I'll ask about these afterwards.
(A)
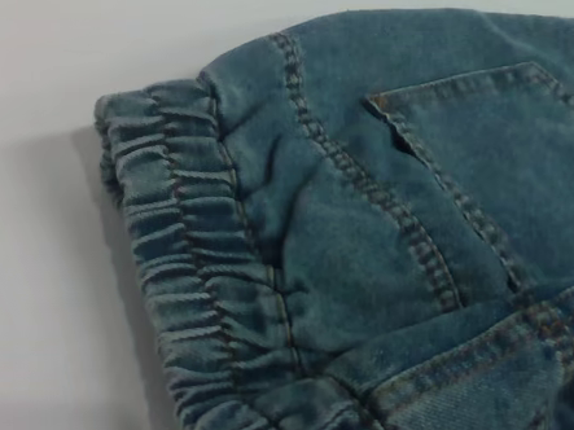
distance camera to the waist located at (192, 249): 0.33 meters
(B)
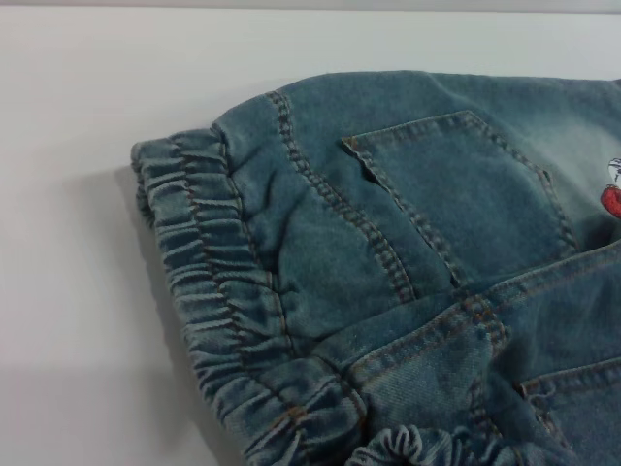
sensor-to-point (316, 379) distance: 0.29 meters
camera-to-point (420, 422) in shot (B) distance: 0.29 meters
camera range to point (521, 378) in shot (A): 0.32 meters
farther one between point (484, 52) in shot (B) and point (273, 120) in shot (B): point (484, 52) in shot (B)
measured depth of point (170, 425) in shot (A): 0.31 meters
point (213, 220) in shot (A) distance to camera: 0.34 meters
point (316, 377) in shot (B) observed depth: 0.29 meters
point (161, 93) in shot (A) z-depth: 0.36 meters
